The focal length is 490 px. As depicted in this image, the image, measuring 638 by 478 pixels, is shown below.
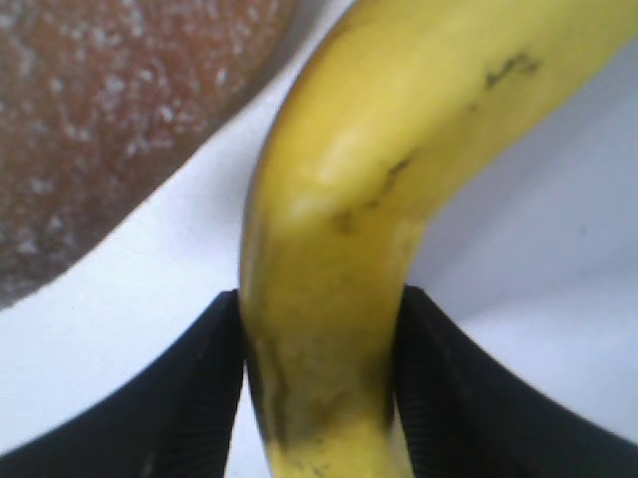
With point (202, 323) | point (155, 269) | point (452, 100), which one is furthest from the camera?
point (155, 269)

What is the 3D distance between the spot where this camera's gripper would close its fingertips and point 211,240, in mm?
37

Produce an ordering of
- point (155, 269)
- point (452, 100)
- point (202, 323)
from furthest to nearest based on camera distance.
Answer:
point (155, 269), point (202, 323), point (452, 100)

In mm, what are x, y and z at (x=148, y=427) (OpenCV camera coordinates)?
(-23, 28, 67)

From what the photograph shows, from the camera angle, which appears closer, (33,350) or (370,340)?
(370,340)

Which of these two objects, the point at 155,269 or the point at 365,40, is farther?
the point at 155,269

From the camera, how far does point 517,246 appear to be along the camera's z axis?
12.2cm

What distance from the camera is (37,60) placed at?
2.09 inches

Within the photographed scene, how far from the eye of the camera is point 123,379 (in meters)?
0.160

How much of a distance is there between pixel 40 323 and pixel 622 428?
17.7 centimetres

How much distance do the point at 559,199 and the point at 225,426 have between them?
0.090m

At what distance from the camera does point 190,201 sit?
12.8cm

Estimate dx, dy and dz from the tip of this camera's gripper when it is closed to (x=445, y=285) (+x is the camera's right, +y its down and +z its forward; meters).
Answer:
(0.034, -0.008, 0.008)

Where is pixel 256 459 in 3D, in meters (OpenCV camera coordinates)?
(-0.022, 0.081, 0.168)

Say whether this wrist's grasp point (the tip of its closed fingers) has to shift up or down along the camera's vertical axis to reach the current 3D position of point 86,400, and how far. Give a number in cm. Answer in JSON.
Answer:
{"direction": "down", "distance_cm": 3.5}

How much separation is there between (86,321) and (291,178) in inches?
4.11

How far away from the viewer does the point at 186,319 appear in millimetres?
146

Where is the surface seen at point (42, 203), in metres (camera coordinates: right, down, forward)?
(-0.035, -0.002, 0.062)

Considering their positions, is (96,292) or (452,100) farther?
(96,292)

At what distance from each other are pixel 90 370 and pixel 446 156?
0.138 metres

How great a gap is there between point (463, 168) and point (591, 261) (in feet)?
0.199

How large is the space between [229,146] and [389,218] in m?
0.055

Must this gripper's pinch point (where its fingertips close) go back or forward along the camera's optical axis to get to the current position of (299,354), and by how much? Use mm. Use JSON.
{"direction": "back", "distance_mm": 28}

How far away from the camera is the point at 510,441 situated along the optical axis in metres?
0.062

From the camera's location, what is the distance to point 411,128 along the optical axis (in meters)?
0.075

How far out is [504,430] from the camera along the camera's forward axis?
0.213 feet

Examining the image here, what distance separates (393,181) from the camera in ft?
0.257
